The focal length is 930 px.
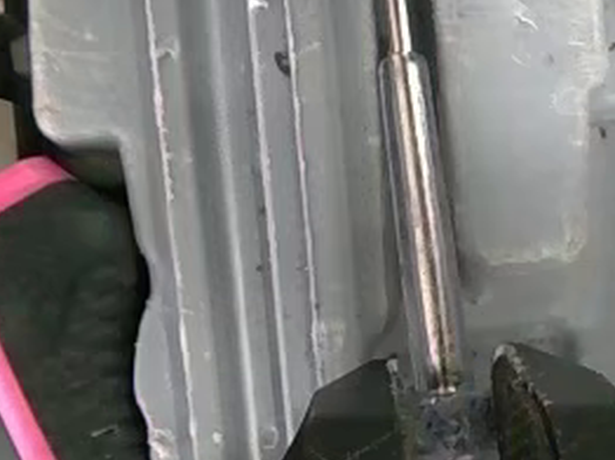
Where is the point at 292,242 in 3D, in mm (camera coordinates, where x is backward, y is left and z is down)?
(-102, 2, 2)

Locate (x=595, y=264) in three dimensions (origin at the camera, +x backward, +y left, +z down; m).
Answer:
(-0.109, -0.035, 0.004)

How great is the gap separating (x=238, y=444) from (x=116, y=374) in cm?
1.6

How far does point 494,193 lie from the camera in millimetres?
104

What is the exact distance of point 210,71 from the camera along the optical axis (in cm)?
10.5

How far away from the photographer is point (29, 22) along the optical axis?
109 mm

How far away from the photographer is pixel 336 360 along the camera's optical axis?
0.327 feet

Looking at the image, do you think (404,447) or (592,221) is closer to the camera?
(404,447)

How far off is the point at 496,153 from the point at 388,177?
0.013 metres

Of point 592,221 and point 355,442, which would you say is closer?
point 355,442

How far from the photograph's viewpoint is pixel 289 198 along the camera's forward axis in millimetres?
102

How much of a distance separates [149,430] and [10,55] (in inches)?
1.81

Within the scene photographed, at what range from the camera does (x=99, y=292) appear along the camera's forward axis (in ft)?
0.342

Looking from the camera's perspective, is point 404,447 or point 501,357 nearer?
point 404,447

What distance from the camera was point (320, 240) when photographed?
10.2 centimetres

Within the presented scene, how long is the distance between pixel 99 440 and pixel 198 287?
0.020 meters

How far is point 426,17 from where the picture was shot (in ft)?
0.355

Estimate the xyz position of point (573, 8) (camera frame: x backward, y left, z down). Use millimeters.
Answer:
(-105, -30, -25)

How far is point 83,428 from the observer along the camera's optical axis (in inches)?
4.02

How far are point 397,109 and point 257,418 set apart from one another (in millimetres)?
38

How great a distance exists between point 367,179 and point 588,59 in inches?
1.12
